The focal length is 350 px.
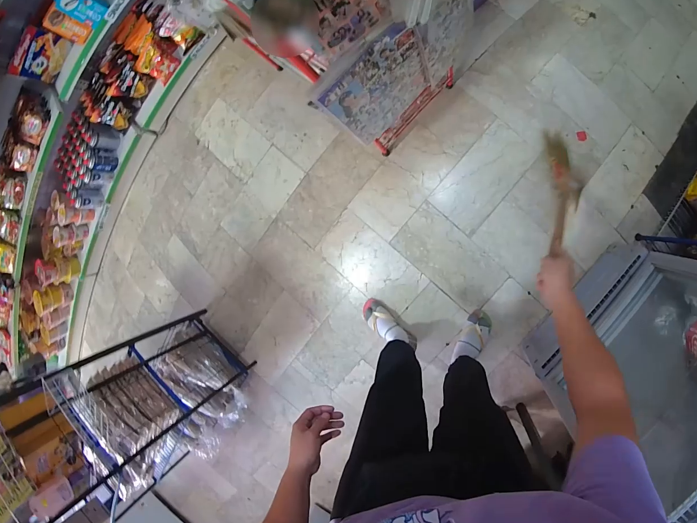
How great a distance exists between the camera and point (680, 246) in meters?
0.70

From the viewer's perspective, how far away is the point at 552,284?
1.658 ft

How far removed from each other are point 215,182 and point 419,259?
2.968ft

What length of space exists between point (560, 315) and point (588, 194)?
0.81m

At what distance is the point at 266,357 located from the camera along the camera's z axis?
1399mm

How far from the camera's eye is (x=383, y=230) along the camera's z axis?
4.034 feet

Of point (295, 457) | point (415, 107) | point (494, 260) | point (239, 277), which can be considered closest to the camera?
point (295, 457)

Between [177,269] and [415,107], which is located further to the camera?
[177,269]

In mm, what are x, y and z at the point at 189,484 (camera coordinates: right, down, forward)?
(-1083, 1373, 1711)

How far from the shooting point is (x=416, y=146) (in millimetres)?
1164

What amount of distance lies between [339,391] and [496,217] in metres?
0.91

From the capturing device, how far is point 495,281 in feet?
3.77

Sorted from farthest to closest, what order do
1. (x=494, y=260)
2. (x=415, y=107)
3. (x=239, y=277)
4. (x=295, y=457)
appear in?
(x=239, y=277) → (x=494, y=260) → (x=415, y=107) → (x=295, y=457)

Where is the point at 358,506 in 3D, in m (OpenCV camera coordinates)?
(-0.002, 0.362, 0.424)

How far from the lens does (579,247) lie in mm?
1024

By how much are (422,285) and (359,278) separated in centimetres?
23.0

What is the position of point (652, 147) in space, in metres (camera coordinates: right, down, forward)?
(1.135, -0.457, 0.899)

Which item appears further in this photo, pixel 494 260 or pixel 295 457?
pixel 494 260

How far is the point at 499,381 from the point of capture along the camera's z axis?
119.5cm

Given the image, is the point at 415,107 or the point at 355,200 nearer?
the point at 415,107

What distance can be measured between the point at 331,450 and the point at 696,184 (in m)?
1.88

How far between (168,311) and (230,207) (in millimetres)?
641

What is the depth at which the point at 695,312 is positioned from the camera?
0.60m
